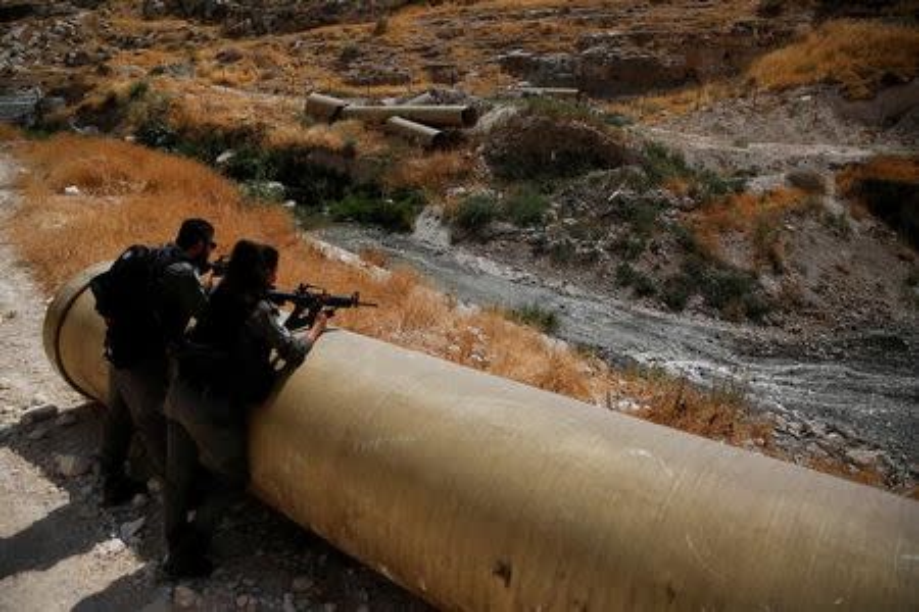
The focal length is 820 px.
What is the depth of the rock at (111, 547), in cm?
489.6
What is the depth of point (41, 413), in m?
6.30
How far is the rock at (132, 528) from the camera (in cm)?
506.6
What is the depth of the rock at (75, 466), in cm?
569.9
